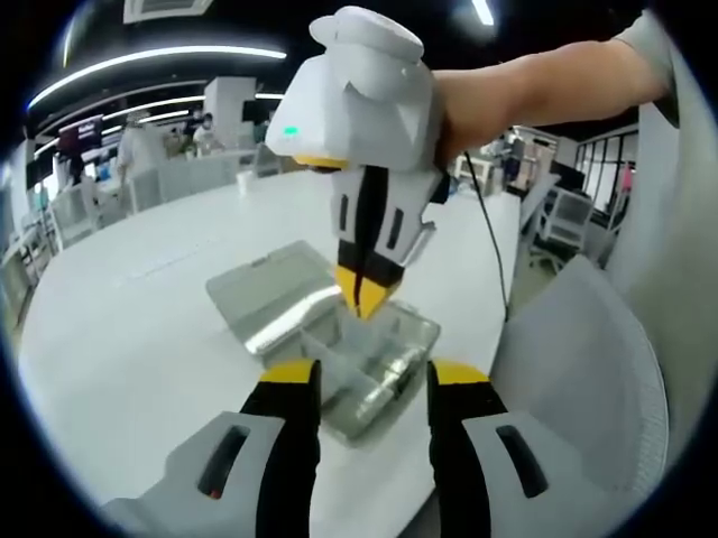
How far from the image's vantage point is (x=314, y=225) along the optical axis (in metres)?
0.602

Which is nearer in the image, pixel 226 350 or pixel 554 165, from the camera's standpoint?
pixel 226 350

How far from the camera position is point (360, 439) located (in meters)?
0.177

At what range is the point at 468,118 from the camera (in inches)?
4.38

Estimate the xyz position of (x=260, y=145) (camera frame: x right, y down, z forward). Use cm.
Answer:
(-126.6, -134.3, 235.9)

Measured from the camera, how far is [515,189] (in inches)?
169.97

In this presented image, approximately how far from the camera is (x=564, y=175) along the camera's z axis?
77.31 inches

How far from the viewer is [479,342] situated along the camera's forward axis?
29.8 cm

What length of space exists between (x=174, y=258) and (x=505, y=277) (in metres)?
0.732

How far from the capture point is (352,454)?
6.39 inches

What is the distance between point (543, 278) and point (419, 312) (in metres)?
2.348

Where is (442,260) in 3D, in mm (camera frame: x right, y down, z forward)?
(158, 2, 495)

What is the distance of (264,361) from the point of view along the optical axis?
0.194 meters

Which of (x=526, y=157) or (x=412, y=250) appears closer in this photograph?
(x=412, y=250)

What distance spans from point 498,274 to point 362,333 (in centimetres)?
36.3

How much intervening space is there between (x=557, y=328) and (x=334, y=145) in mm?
300

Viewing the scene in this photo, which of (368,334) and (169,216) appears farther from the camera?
(169,216)

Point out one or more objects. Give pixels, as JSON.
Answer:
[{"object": "fixture", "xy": [359, 363]}]
